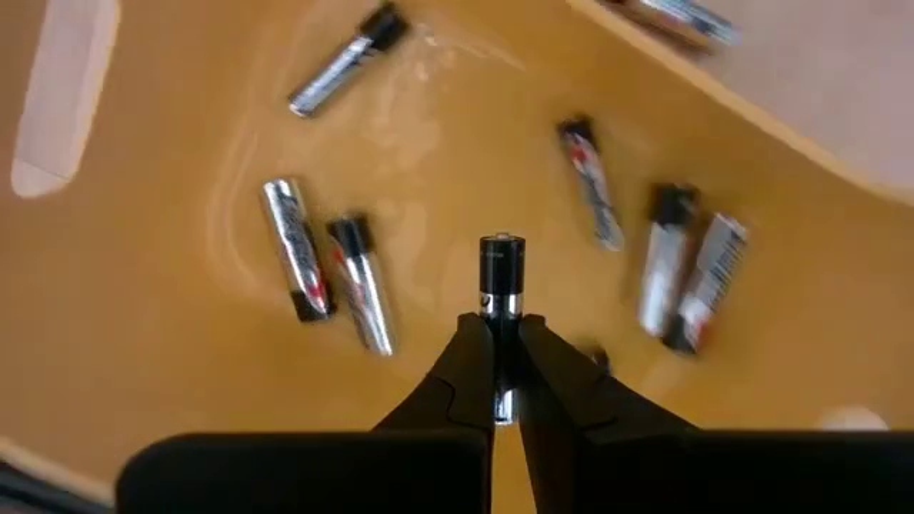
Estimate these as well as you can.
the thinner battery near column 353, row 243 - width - 1cm
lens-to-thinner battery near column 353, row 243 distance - 15cm
